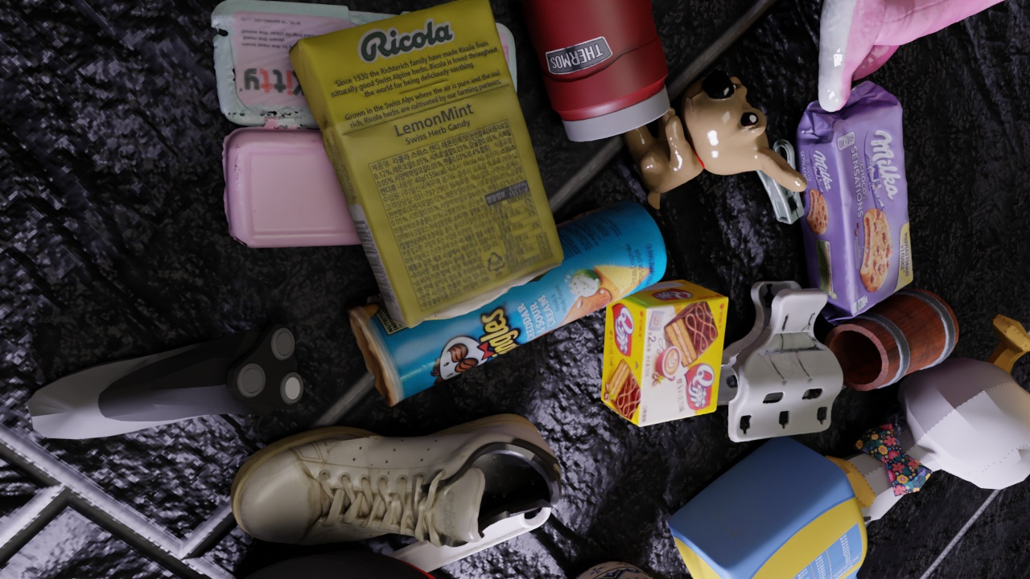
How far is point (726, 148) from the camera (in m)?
0.518
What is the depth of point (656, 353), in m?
0.591
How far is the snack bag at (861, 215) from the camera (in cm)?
67.6
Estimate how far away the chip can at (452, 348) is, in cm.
53.5
